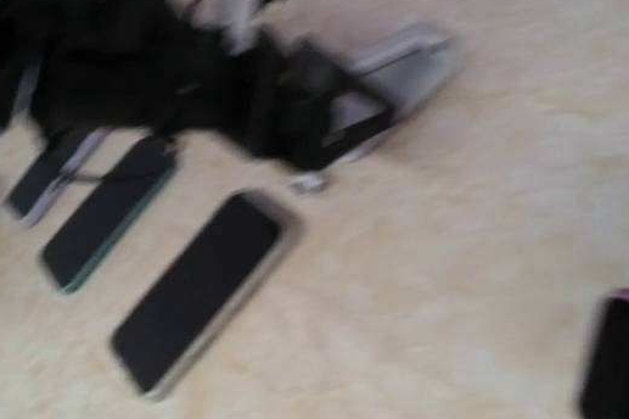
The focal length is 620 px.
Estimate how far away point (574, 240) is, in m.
0.313
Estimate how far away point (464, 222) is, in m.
0.355
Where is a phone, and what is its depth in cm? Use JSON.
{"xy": [251, 233], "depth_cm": 41.7}
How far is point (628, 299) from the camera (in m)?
0.219
